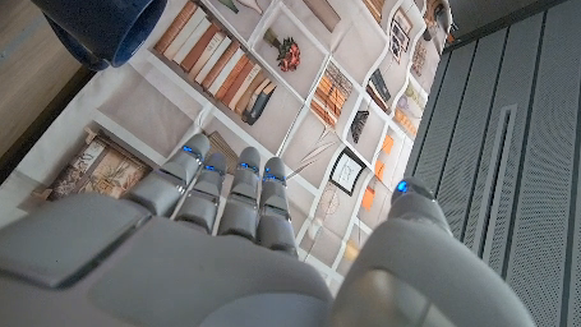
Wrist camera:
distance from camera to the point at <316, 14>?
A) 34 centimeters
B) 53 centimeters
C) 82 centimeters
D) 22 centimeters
C
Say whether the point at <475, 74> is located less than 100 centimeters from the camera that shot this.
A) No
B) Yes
A
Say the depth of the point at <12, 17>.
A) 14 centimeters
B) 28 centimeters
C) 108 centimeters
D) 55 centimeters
B
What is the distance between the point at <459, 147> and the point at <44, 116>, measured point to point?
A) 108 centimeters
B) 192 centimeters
B
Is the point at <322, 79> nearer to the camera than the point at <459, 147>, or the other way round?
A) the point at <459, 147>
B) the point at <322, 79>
B
